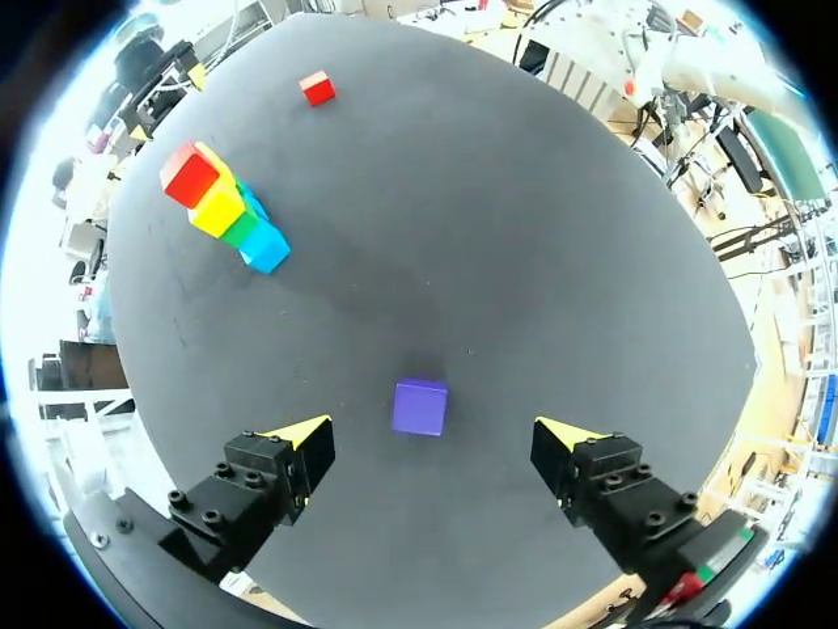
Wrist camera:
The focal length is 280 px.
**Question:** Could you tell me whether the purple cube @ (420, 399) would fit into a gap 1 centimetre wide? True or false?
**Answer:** false

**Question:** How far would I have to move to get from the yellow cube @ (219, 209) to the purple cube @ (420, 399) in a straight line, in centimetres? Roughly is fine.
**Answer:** 18 centimetres

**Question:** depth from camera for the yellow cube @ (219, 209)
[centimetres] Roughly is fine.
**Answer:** 13 centimetres

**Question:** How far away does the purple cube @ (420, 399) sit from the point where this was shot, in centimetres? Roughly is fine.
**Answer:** 16 centimetres

